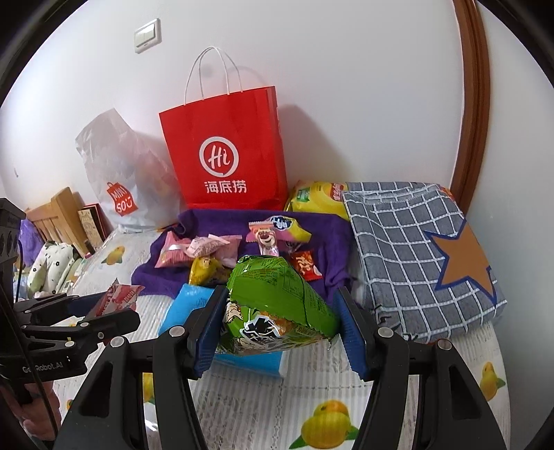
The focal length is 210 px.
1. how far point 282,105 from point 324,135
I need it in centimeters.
11.7 cm
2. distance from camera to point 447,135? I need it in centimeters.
36.9 cm
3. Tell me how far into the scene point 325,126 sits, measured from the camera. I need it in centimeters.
42.6 cm
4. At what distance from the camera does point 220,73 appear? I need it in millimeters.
366 mm
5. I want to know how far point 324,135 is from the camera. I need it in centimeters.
44.0 cm
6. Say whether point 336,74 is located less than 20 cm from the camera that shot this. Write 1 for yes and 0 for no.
0
